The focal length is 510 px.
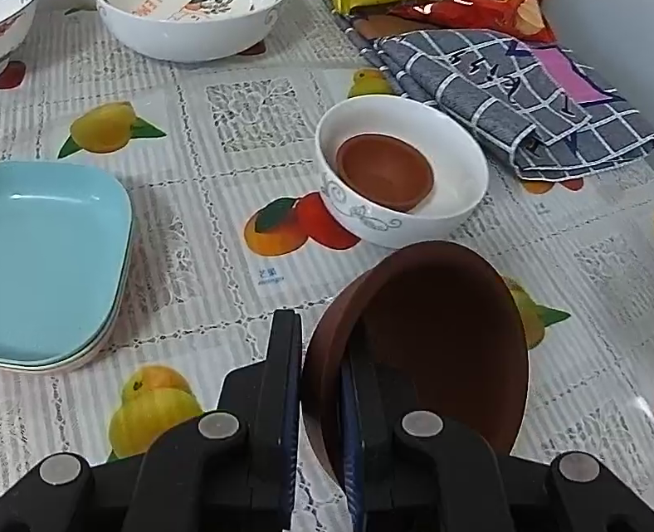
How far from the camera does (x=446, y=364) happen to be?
5.69 inches

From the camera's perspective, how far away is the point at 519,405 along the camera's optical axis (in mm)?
137

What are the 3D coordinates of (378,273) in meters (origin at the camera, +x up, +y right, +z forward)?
(-0.002, 0.012, 0.116)

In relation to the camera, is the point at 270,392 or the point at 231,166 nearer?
the point at 270,392

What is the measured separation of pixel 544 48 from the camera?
1.688 feet

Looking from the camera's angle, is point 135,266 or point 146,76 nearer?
point 135,266

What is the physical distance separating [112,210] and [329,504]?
21.9 cm

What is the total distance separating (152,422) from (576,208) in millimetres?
385

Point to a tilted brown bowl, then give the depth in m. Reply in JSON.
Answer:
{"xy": [439, 350], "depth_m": 0.144}

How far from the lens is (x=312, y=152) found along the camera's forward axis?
40.3cm

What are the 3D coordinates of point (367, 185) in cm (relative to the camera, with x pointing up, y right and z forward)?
(5.7, 2.9, 35.9)

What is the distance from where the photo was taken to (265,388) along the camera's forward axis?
9.2cm

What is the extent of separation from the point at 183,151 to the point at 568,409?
34.0cm

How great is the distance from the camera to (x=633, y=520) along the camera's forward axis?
58mm

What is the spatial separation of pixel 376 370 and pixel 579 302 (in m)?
0.327

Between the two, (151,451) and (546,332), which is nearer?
(151,451)

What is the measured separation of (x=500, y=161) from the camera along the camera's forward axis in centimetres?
43.0

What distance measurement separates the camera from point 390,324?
13.9cm
